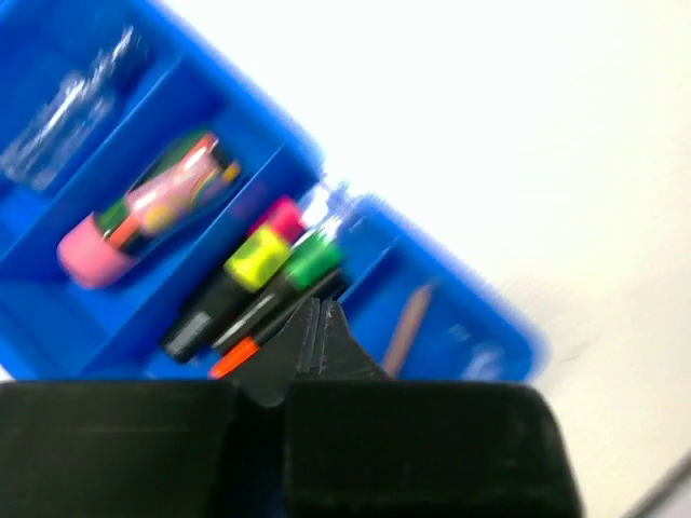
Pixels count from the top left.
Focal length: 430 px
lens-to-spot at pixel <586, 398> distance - 27.5 centimetres
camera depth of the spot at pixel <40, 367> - 22.9 centimetres
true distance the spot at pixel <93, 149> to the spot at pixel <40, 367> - 16.1 centimetres
